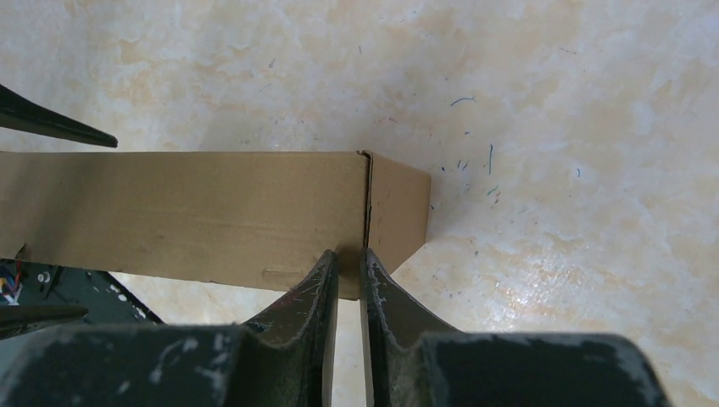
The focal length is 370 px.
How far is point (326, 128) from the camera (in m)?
0.346
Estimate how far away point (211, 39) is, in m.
0.381
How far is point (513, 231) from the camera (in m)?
0.299
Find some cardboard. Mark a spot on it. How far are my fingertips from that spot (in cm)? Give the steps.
Where the fingertips would meet: at (349, 256), depth ~ 14.9 cm
Cardboard: at (225, 218), depth ~ 16.4 cm
Ahead = object depth - fingertip depth = 16.4 - 14.9 = 1.5 cm
Right of the fingertips ~ -5.6 cm
Down from the fingertips ~ -1.5 cm
Straight-line distance = sqrt(ahead**2 + right**2 + down**2) = sqrt(1.5**2 + (-5.6)**2 + (-1.5)**2) = 6.0 cm
